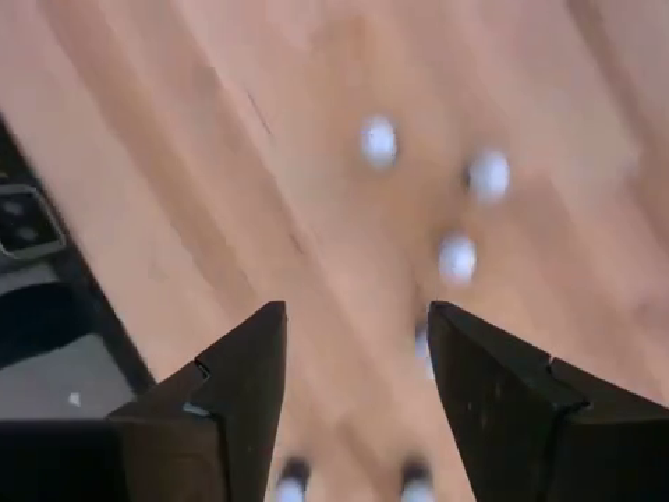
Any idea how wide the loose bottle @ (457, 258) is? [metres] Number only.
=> 0.017
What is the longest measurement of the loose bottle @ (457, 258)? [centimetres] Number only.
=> 2.5
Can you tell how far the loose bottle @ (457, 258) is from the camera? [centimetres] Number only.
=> 21.5
